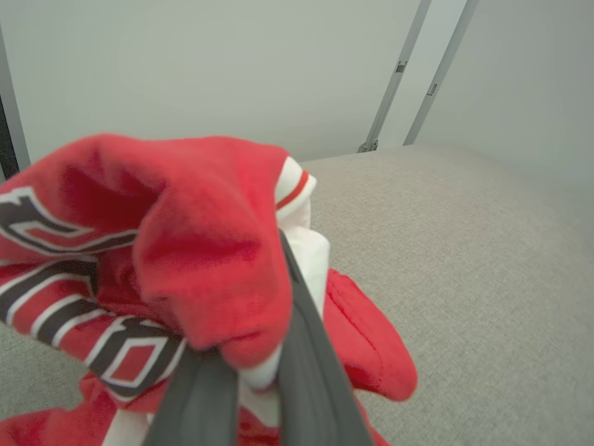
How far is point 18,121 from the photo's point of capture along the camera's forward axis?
1.320 feet

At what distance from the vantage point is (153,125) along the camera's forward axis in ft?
1.860

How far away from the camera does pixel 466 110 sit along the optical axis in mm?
1038

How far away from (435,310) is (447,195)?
0.906 ft

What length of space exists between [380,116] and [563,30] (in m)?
0.538

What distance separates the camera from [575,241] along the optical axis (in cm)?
48.9

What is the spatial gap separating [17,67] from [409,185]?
24.36 inches

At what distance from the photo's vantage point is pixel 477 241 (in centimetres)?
40.7

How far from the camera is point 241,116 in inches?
27.91

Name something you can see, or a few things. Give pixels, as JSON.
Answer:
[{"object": "lettered red garment", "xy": [115, 248]}]

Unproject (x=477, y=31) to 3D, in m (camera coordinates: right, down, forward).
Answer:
(0.546, -0.578, 0.947)

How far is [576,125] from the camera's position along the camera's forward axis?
0.829 metres

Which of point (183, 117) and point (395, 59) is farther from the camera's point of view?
point (395, 59)

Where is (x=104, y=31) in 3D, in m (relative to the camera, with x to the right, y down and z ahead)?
(-0.298, -0.299, 0.425)

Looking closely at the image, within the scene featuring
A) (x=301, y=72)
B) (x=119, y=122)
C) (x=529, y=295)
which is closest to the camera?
(x=529, y=295)

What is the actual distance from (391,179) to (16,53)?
595 millimetres

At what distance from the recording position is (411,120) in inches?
46.91

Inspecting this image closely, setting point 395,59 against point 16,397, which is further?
point 395,59
